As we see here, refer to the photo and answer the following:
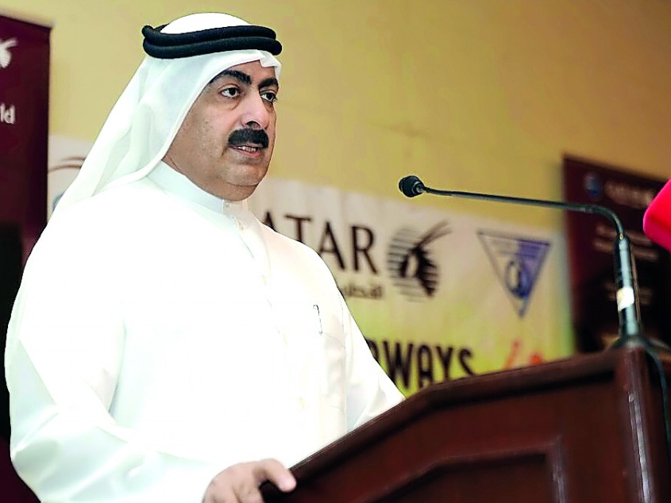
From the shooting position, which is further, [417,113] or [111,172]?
[417,113]

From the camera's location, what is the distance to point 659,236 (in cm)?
180

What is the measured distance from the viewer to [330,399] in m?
2.27

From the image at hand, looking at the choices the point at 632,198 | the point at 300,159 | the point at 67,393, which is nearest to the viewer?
the point at 67,393

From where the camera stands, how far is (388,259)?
179 inches

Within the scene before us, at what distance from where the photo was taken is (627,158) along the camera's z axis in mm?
5618

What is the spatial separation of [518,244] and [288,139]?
1194 mm

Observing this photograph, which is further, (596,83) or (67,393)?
(596,83)

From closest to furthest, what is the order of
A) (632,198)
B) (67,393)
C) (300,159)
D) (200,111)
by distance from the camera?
(67,393) → (200,111) → (300,159) → (632,198)

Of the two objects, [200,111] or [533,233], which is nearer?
[200,111]

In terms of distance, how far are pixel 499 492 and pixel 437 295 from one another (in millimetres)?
3396

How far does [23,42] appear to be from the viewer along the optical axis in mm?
3601

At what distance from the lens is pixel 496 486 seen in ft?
4.36

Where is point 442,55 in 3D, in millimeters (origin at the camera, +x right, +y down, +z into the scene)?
(441, -811, 5042)

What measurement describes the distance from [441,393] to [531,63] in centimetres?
419

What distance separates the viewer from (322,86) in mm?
4560

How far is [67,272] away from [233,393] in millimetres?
357

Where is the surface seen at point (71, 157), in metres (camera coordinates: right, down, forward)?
(-0.82, -0.29, 3.73)

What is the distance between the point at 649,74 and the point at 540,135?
0.87 metres

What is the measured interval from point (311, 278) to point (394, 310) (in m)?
2.05

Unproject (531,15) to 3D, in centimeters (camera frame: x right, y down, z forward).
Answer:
(87, -105, 543)

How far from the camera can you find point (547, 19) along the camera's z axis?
5.50 m

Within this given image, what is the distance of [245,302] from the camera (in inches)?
89.2
